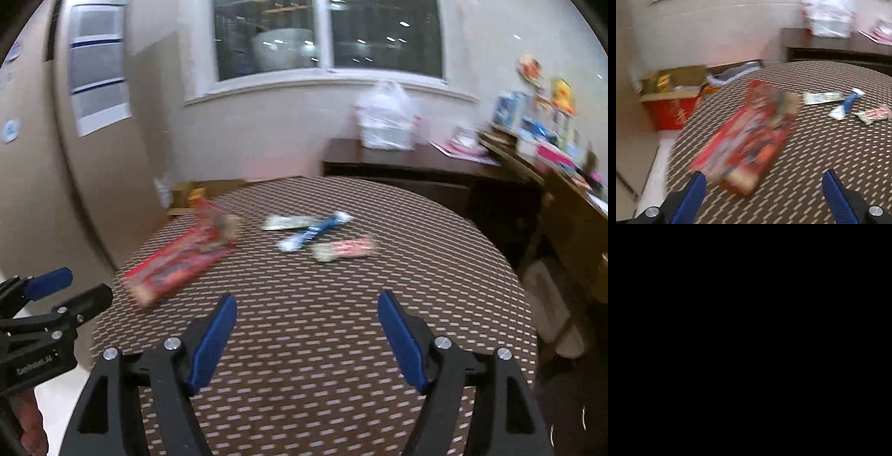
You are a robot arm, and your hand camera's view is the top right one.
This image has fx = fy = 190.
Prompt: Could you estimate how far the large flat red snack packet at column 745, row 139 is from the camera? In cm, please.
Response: 25.3 cm

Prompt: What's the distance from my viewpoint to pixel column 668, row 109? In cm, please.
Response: 121.6 cm

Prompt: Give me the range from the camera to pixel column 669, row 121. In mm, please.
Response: 1290 mm

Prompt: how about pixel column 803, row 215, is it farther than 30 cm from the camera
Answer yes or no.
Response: no

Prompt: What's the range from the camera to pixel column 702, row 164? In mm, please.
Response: 225 mm

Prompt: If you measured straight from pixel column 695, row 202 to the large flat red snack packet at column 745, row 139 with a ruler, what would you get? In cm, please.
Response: 16.2 cm

